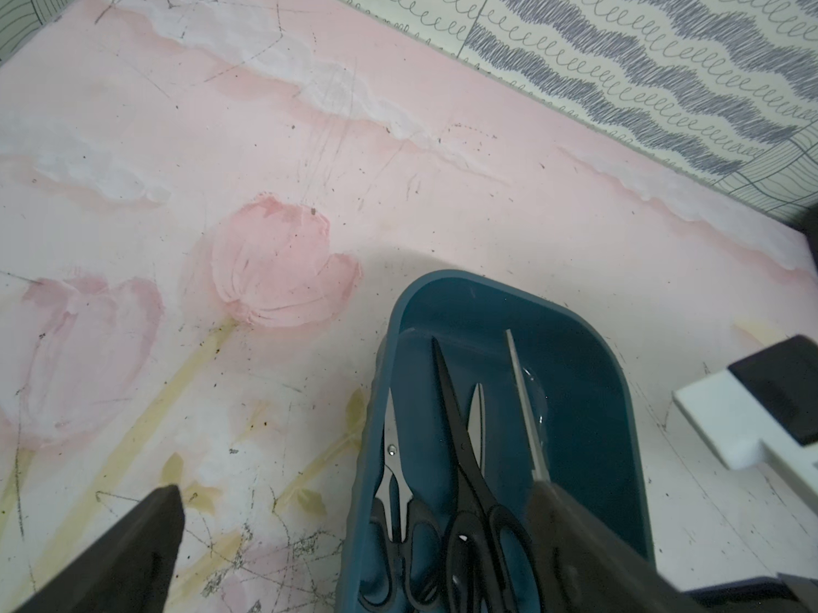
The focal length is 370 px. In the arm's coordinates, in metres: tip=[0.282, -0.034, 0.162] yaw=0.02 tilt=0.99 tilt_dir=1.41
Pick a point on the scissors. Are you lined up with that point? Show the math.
Scissors: at (414, 513)
Going straight down, the gripper lands at: (290, 509)
Gap right in the image ≈ 0.077 m
Gap up in the image ≈ -0.003 m
Image right, in the arm's axes = (cos(yaw), sin(yaw)) = (cos(0.02), sin(0.02)) = (1.000, 0.020)
Image up, in the arm's axes = (-sin(yaw), cos(yaw)) = (-0.020, 1.000)
Move = gap right · image right + gap up · image up = 0.077 · (1.000, 0.020) + (-0.003) · (-0.020, 1.000) = (0.077, -0.001) m
Goal = tip + move = (0.282, -0.034) + (0.077, -0.001) = (0.359, -0.035) m
Length of the move = √(0.077² + (-0.001)²) = 0.077 m
Lined up (within 0.02 m)? 0.077 ≥ 0.02, so no
